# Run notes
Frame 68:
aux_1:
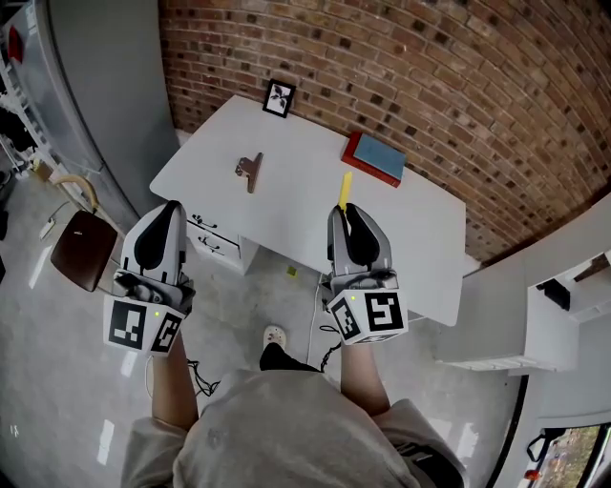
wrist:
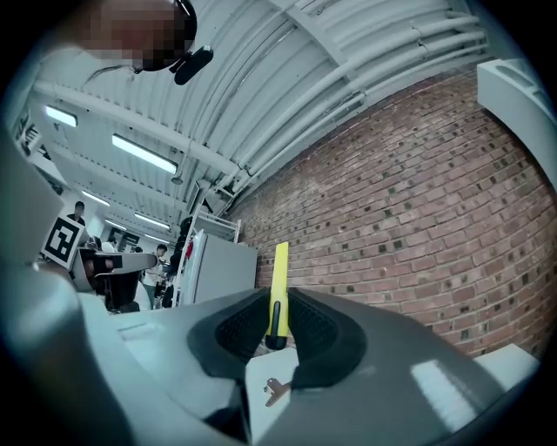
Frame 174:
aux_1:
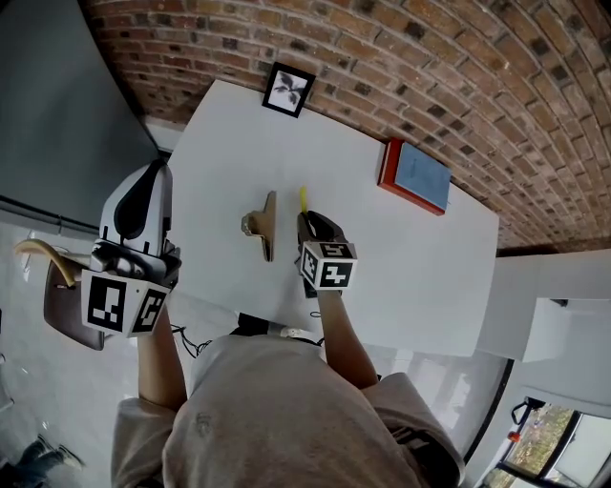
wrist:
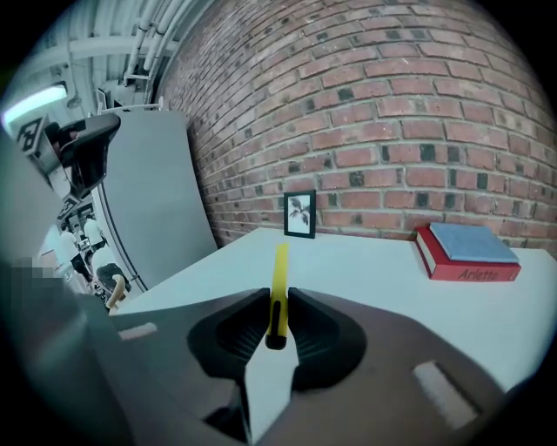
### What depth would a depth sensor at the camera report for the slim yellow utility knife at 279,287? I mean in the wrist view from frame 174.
I'd estimate 0.11 m.

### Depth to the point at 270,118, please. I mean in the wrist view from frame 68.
Roughly 1.40 m from the viewpoint.

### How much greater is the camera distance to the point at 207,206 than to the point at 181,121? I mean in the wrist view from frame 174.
Approximately 0.31 m.

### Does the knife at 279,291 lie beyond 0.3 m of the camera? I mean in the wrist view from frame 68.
Nope

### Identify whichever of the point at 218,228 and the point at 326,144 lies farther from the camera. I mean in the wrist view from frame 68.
The point at 218,228.

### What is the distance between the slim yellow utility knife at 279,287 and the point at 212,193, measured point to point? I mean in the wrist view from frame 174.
Straight line: 0.81 m.

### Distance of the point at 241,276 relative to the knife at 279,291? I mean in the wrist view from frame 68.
Around 1.06 m, point to point.

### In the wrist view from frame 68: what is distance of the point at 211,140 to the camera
Looks like 1.63 m.

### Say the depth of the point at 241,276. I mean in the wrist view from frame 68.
It's 1.04 m away.

